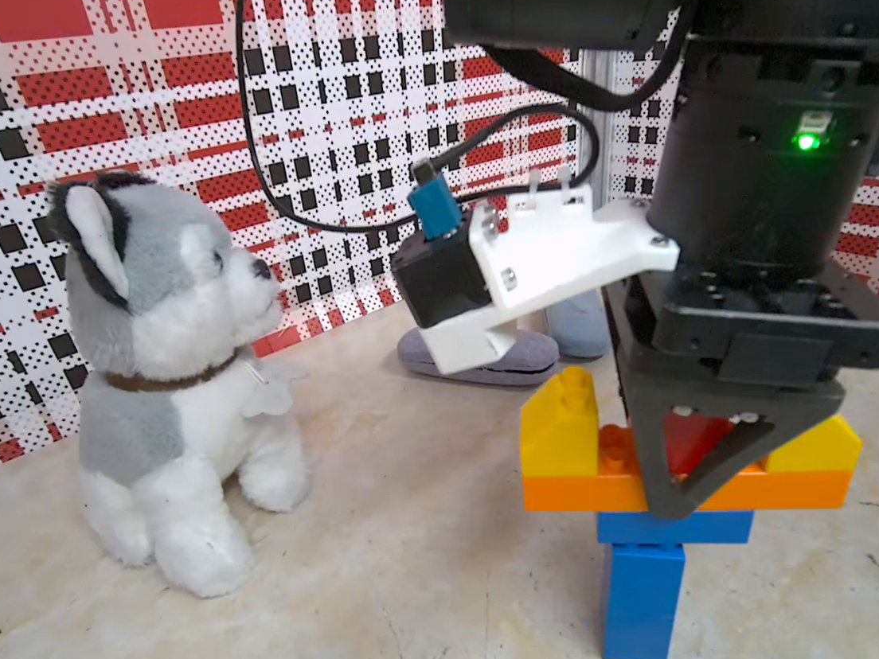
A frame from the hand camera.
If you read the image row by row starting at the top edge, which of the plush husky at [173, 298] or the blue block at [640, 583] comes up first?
the plush husky
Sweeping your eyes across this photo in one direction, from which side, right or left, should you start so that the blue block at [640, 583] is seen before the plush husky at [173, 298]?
right
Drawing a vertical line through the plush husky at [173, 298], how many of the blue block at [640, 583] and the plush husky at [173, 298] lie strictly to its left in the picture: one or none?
none
